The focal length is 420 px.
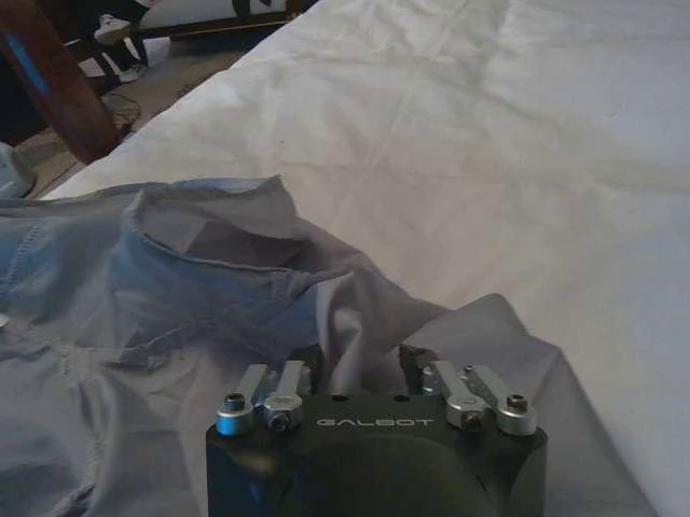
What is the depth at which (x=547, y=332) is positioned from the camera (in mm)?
267

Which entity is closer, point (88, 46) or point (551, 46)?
point (551, 46)

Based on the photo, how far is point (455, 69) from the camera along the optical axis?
0.563 m

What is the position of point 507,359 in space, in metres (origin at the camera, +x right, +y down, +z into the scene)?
(0.096, 0.056, 0.241)

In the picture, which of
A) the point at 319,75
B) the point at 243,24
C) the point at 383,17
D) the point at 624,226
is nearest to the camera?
the point at 624,226

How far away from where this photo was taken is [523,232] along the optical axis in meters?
0.335

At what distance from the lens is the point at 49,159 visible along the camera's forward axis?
2.372 metres

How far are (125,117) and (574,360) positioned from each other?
2945mm

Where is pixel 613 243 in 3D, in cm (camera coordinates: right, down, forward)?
(20.1, -1.3, 30.7)

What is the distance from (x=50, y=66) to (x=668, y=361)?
86.4cm

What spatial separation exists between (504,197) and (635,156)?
0.129 metres

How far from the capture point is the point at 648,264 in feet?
0.940

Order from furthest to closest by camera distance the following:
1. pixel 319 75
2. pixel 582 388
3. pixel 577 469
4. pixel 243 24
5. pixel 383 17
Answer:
pixel 243 24 > pixel 383 17 > pixel 319 75 > pixel 582 388 > pixel 577 469

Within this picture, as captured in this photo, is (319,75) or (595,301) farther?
(319,75)

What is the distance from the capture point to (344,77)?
594mm

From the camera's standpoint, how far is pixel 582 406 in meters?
0.221

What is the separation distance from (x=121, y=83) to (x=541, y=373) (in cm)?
380.2

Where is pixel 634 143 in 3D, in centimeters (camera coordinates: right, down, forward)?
(27.6, -11.1, 39.1)

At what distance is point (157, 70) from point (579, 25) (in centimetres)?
346.0

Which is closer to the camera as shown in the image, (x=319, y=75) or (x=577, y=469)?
(x=577, y=469)

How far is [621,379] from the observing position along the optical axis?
237 mm

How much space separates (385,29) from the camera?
772 mm

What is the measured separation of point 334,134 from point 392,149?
83 mm
